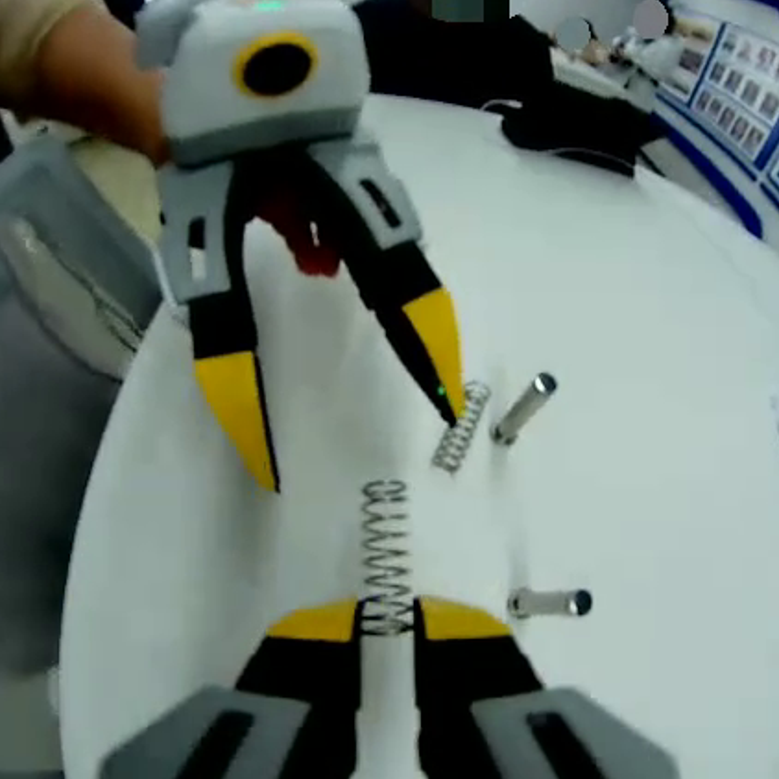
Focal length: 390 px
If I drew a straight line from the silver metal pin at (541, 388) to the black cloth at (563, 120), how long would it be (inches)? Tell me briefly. I'd say 18.2 inches.
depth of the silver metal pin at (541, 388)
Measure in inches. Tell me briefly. The silver metal pin at (541, 388) sits about 6.5 inches away.
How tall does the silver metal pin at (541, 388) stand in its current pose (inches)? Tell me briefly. It stands 2.3 inches high.
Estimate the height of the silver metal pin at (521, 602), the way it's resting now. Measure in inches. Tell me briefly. I'd say 2.3 inches.
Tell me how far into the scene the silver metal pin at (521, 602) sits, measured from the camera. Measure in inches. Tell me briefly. About 6.6 inches from the camera.
